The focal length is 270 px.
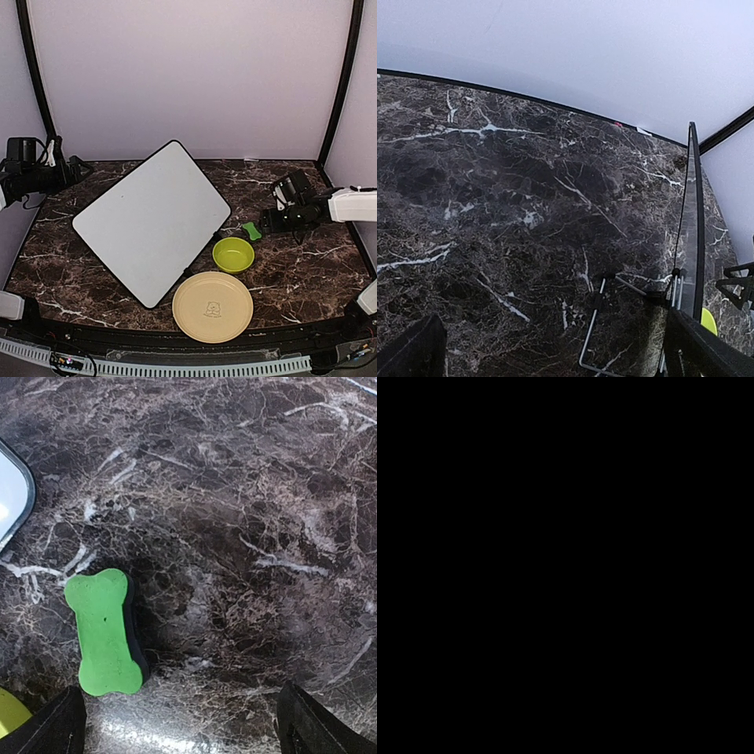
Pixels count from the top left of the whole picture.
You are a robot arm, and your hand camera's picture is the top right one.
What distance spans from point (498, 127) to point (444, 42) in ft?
0.569

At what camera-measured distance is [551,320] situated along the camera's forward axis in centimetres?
32.4

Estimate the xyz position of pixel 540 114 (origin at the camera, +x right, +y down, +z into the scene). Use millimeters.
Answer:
(-46, -142, 500)

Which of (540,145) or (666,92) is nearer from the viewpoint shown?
(540,145)

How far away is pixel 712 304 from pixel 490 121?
62.6cm

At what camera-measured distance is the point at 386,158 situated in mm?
295

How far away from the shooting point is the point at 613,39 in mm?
445

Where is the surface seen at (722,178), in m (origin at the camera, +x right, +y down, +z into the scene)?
(0.574, -0.036, 0.873)

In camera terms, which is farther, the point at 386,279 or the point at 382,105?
the point at 382,105

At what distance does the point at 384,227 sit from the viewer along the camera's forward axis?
26.0 centimetres

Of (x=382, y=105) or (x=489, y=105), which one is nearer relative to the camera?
(x=382, y=105)

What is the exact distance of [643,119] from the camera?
704 mm

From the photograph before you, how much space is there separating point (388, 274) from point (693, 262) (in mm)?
301

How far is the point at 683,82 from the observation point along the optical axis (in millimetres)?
593

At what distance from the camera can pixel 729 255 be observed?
2.312ft

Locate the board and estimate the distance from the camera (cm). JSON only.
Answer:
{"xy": [555, 361], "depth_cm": 29.8}

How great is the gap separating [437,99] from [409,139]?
93mm

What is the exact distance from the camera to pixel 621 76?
0.538 m
